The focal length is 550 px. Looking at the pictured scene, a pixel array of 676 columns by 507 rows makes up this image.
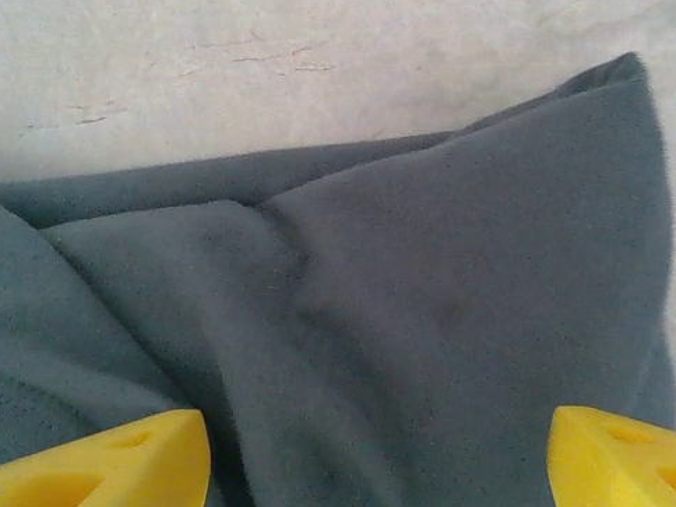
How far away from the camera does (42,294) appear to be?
0.140m

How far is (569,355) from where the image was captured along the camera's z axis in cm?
12.5

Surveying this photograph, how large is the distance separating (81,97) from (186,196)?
1.90 inches

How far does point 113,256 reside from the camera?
14.3cm

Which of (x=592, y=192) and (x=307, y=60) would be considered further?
(x=307, y=60)

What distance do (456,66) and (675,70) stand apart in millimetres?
56

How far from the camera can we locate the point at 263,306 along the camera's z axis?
0.132 metres

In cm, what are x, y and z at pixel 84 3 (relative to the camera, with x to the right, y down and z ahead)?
(-7.5, -7.5, 16.3)

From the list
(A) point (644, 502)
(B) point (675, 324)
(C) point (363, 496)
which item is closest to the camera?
(A) point (644, 502)

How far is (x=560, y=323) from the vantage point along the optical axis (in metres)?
0.126

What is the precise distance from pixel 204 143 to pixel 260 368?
73 mm

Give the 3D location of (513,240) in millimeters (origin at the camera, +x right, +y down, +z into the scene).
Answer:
(42, -3, 128)

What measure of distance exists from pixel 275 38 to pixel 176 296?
0.077 metres

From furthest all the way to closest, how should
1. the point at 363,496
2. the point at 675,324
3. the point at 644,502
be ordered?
the point at 675,324 → the point at 363,496 → the point at 644,502

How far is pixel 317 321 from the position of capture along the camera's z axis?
13.3 cm

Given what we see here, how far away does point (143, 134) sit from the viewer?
0.168 metres

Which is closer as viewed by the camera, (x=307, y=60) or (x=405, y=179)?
(x=405, y=179)

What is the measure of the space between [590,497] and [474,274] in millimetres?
60

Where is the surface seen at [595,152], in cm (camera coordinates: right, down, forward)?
(6.2, -2.4, 12.7)

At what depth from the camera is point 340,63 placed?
0.152 metres

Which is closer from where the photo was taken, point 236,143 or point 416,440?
point 416,440

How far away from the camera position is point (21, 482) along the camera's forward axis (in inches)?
2.87

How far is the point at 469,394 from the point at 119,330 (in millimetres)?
86
